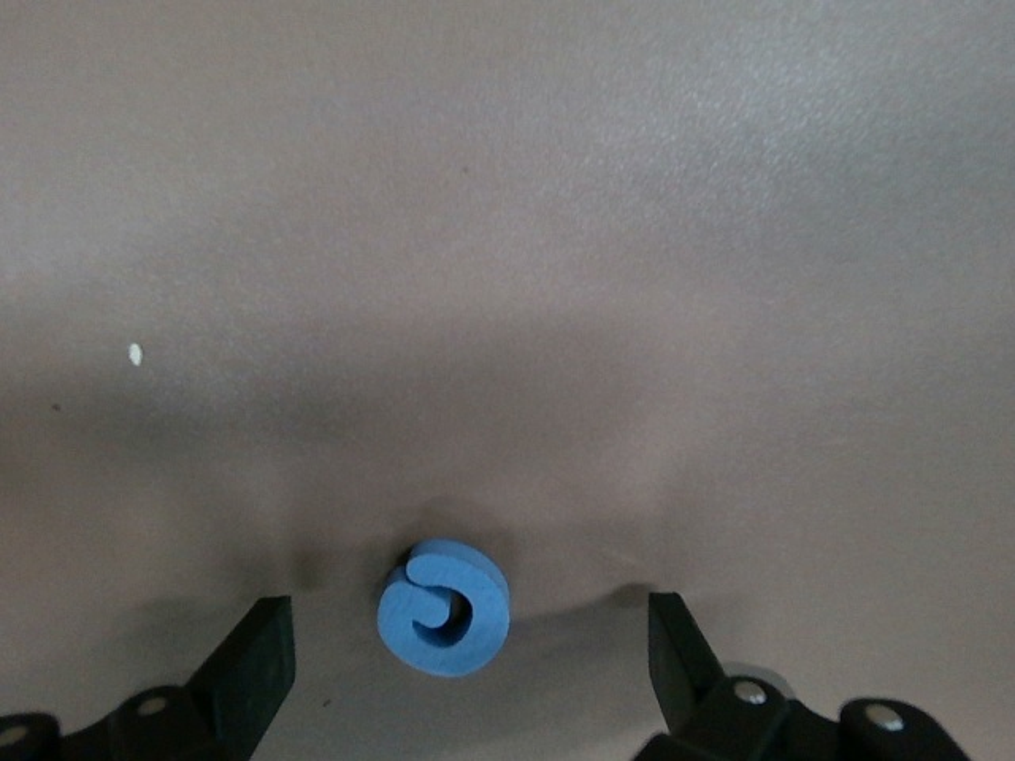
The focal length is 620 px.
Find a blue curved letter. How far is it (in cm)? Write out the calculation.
Pixel: (444, 609)
Edge pixels: (387, 582), (507, 636)
Apparent span = √((507 − 387)² + (636 − 582)²) = 132 px
True span ≈ 3.1 cm
Depth = focal length × true span / apparent span = 620 × 3.1 / 132 = 14.6 cm
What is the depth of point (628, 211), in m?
0.137
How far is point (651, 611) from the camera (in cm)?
14.1
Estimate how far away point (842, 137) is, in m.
0.133
